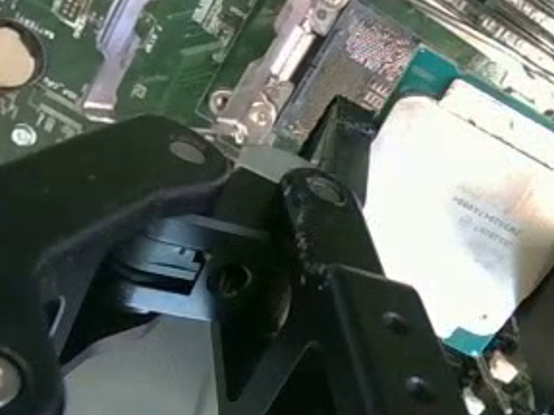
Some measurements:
Prompt: Which is at less depth: the socket located at [354, 64] or the cpu located at [473, 224]?
Response: cpu

Prompt: camera to the spot at [60, 410] longer than camera to the spot at [12, 26]?
Response: No

Prompt: The spot at [27, 251] — depth? [inches] Just the number.
Response: 3.3

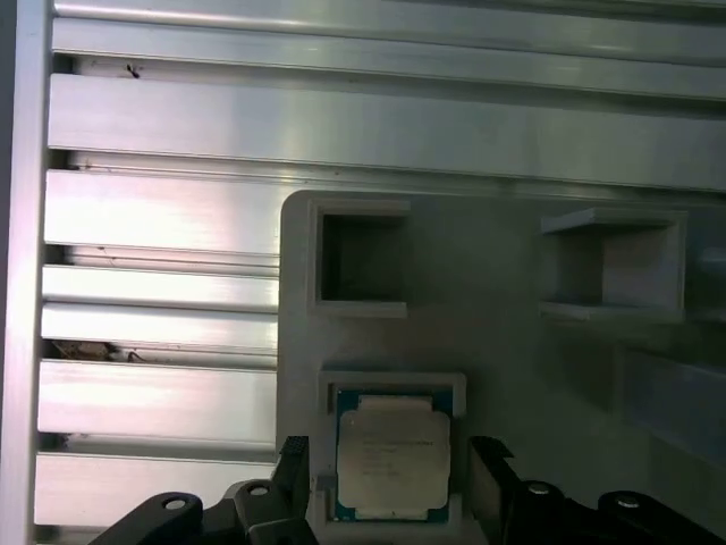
Prompt: The cpu located at [391, 455] — depth? [inches] Just the number.
Response: 6.8

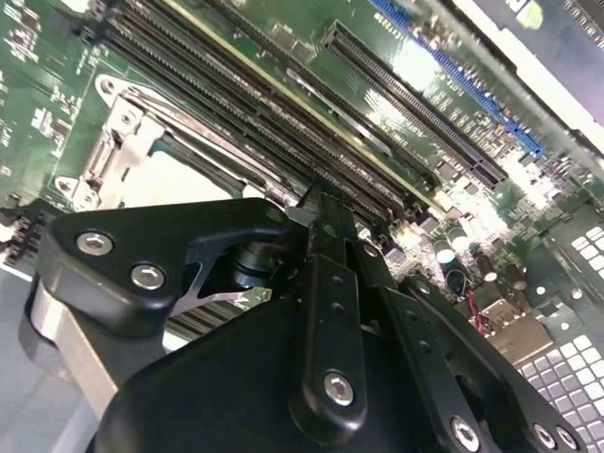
Prompt: The cpu located at [175, 180] — depth? [inches] Just the number.
Response: 6.4

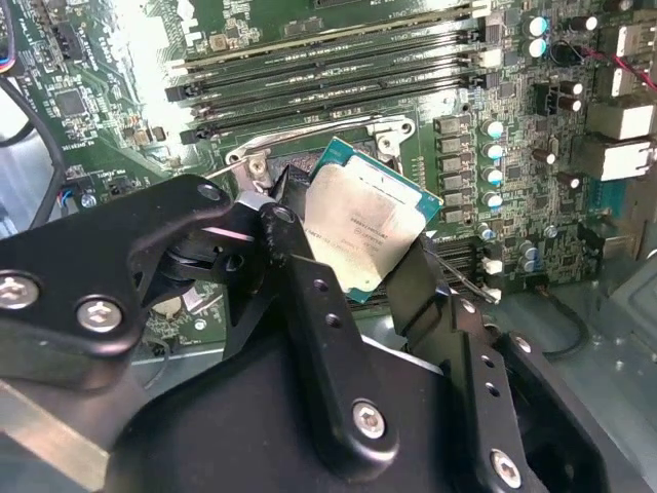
Prompt: The cpu located at [364, 227] — depth? [inches] Just the number.
Response: 5.8

